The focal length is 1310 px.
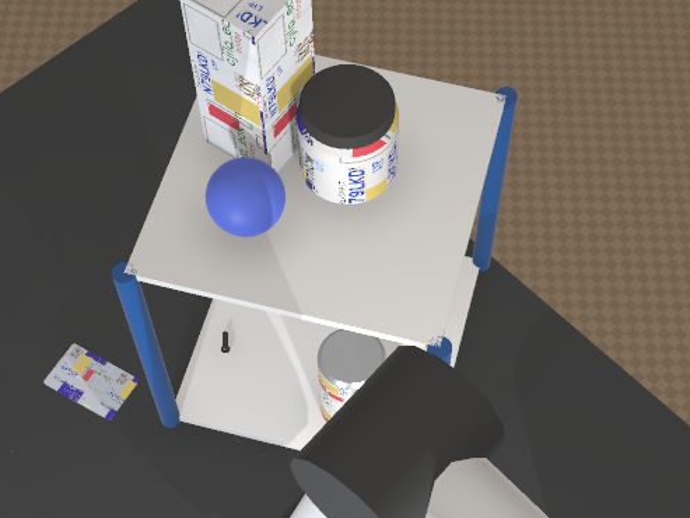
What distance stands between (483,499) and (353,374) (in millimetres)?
500

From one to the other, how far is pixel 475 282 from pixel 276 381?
0.803ft

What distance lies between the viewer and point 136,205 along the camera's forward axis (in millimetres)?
1503

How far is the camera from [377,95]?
107.5 centimetres

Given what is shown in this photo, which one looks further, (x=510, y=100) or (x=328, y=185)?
(x=510, y=100)

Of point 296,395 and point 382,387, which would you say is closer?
point 382,387

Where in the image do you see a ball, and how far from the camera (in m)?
[245,196], 1.068 m

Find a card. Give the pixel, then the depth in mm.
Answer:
[91,381], 1392 mm

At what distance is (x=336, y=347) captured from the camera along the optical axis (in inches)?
49.71

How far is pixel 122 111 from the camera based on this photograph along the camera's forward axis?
61.79 inches

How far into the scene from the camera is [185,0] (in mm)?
1005

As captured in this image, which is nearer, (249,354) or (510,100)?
(510,100)

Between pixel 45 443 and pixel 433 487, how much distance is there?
0.704 m

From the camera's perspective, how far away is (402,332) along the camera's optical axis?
107.3 centimetres

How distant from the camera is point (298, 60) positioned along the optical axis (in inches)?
42.19

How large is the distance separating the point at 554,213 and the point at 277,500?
140.2cm

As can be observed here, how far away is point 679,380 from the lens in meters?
2.410

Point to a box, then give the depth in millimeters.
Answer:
[249, 52], 1004 millimeters

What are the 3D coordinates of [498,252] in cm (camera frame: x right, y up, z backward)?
(30.0, 1.2, -255.2)

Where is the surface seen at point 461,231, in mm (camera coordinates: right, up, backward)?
(99, 23, -1121)
